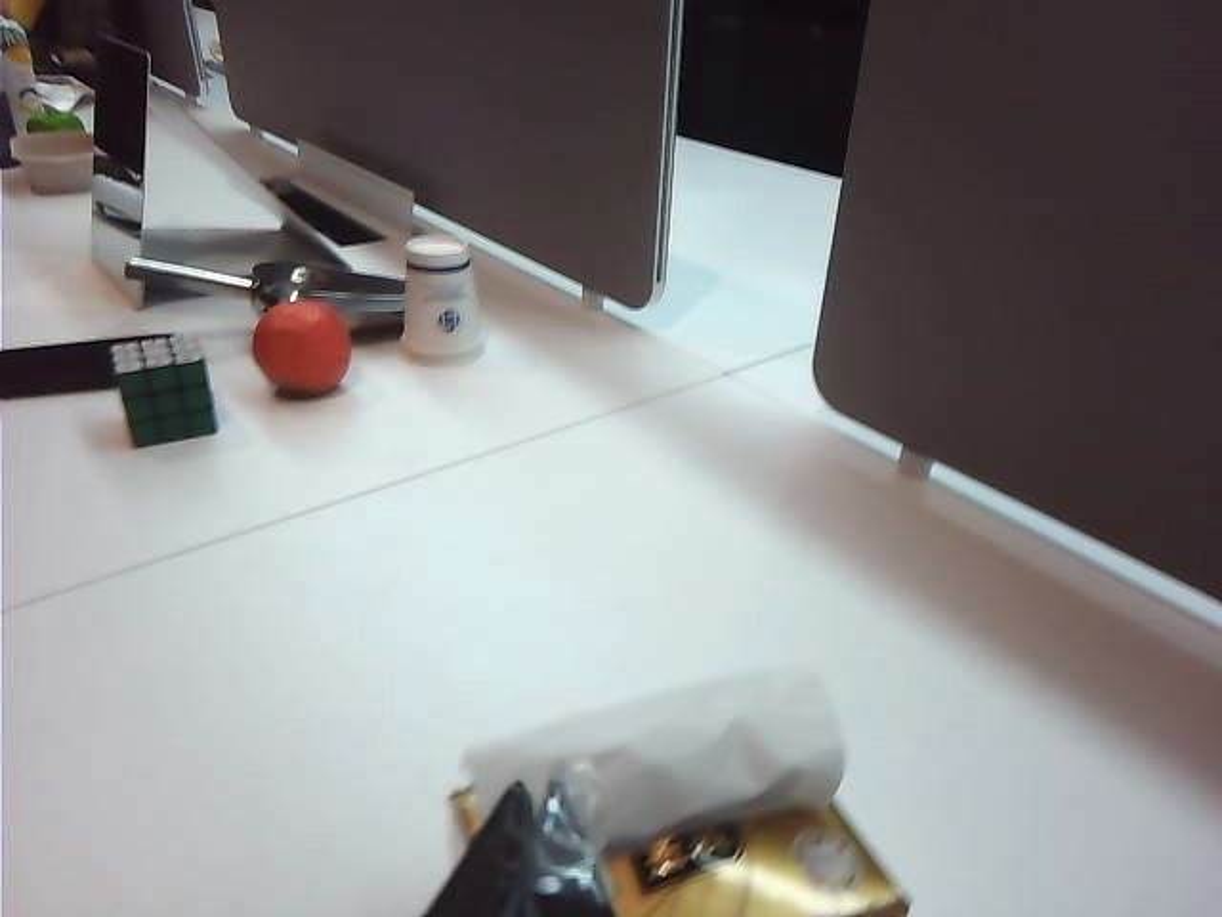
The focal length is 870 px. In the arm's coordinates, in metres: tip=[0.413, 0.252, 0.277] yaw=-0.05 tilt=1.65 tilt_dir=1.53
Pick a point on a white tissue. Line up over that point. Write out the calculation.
White tissue: at (749, 746)
Where the gripper would land: below the picture
Offset right in the picture ≈ 0.058 m
Offset up in the picture ≈ 0.149 m
Picture right, in the arm's axes = (cos(yaw), sin(yaw)) = (cos(-0.05), sin(-0.05)) = (0.999, -0.050)
Picture up, in the arm's axes = (-sin(yaw), cos(yaw)) = (0.050, 0.999)
Move = offset right · picture right + offset up · picture up = 0.058 · (0.999, -0.050) + 0.149 · (0.050, 0.999) = (0.065, 0.146) m
Target = tip + move = (0.413, 0.252) + (0.065, 0.146) = (0.478, 0.398) m
Distance to move = √(0.065² + 0.146²) = 0.160 m
Lined up already (within 0.02 m)? 0.160 ≥ 0.02, so no
